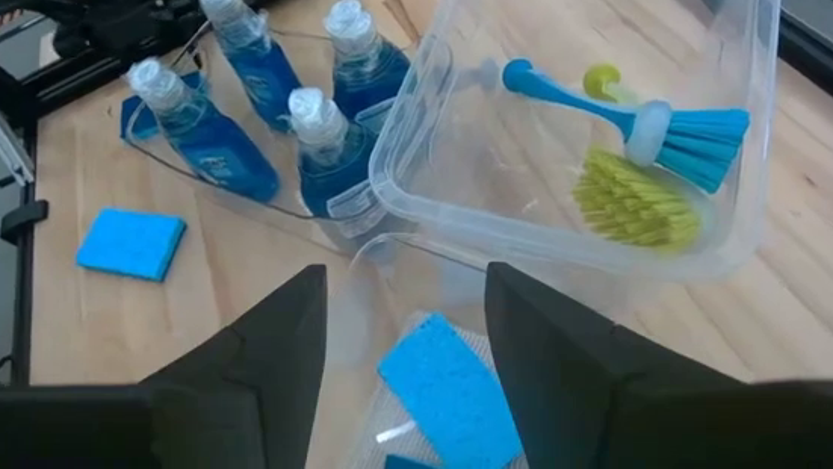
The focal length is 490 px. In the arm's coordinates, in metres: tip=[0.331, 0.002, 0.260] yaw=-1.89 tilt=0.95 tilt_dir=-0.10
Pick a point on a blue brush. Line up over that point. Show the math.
Blue brush: pixel (688, 141)
Spot straight below the gripper: (491, 427)
Gap right in the image ~ 0.112 m
Gap up in the image ~ 0.099 m
Image right, in the arm's axes = (cos(yaw), sin(yaw)) = (cos(-1.89), sin(-1.89)) = (-0.314, -0.949)
Image up, in the arm's axes = (-sin(yaw), cos(yaw)) = (0.949, -0.314)
Move = gap right * image right + gap up * image up = 0.112 * (-0.314, -0.949) + 0.099 * (0.949, -0.314) = (0.059, -0.137) m
New position = tip + move = (0.331, 0.002) + (0.059, -0.137) = (0.390, -0.135) m
Distance to move = sqrt(0.059**2 + (-0.137)**2) = 0.149 m
Lined up before the move (within 0.02 m)? 0.149 >= 0.02, so no
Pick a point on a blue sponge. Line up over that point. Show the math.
Blue sponge: pixel (130, 242)
Spot straight below the gripper: (491, 427)
Gap right in the image ~ -0.324 m
Gap up in the image ~ 0.176 m
Image right, in the arm's axes = (cos(yaw), sin(yaw)) = (cos(-1.89), sin(-1.89)) = (-0.314, -0.949)
Image up, in the arm's axes = (-sin(yaw), cos(yaw)) = (0.949, -0.314)
Move = gap right * image right + gap up * image up = -0.324 * (-0.314, -0.949) + 0.176 * (0.949, -0.314) = (0.269, 0.252) m
New position = tip + move = (0.331, 0.002) + (0.269, 0.252) = (0.600, 0.254) m
Distance to move = sqrt(0.269**2 + 0.252**2) = 0.369 m
Lined up before the move (within 0.02 m)? 0.369 >= 0.02, so no
